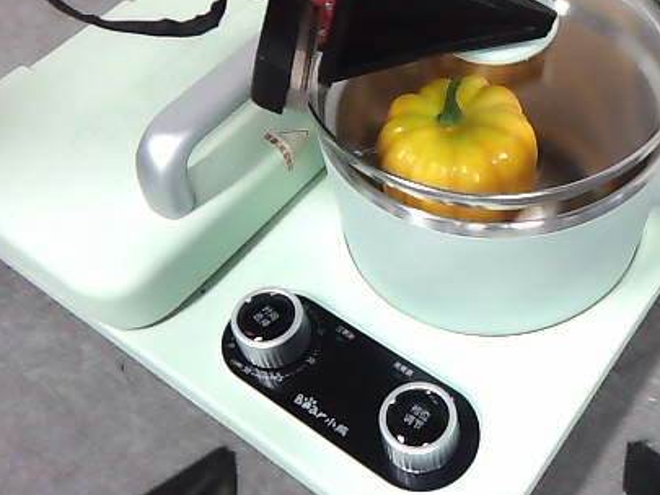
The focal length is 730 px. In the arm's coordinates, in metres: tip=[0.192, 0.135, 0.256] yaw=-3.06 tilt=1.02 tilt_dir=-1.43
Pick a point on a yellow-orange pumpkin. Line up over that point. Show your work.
Yellow-orange pumpkin: at (458, 134)
Going straight down, the gripper lands: below the image
Offset right in the image ≈ 0.002 m
Offset up in the image ≈ 0.220 m
Image right, in the arm's axes = (cos(yaw), sin(yaw)) = (cos(-3.06), sin(-3.06)) = (-0.997, -0.082)
Image up, in the arm's axes = (-sin(yaw), cos(yaw)) = (0.082, -0.997)
Move = offset right × image right + offset up × image up = 0.002 × (-0.997, -0.082) + 0.220 × (0.082, -0.997) = (0.016, -0.220) m
Target = tip + move = (0.192, 0.135) + (0.016, -0.220) = (0.208, -0.085) m
Length of the move = √(0.016² + (-0.220)²) = 0.221 m
Lined up to begin with (within 0.02 m)? 0.221 ≥ 0.02, so no
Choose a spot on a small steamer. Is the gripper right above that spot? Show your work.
Small steamer: at (497, 274)
Going straight down, the gripper lands: below the image
Offset right in the image ≈ 0.016 m
Offset up in the image ≈ 0.139 m
Image right, in the arm's axes = (cos(yaw), sin(yaw)) = (cos(-3.06), sin(-3.06)) = (-0.997, -0.082)
Image up, in the arm's axes = (-sin(yaw), cos(yaw)) = (0.082, -0.997)
Move = offset right × image right + offset up × image up = 0.016 × (-0.997, -0.082) + 0.139 × (0.082, -0.997) = (-0.005, -0.140) m
Target = tip + move = (0.192, 0.135) + (-0.005, -0.140) = (0.187, -0.005) m
Length of the move = √((-0.005)² + (-0.140)²) = 0.140 m
Lined up (within 0.02 m)? 0.140 ≥ 0.02, so no
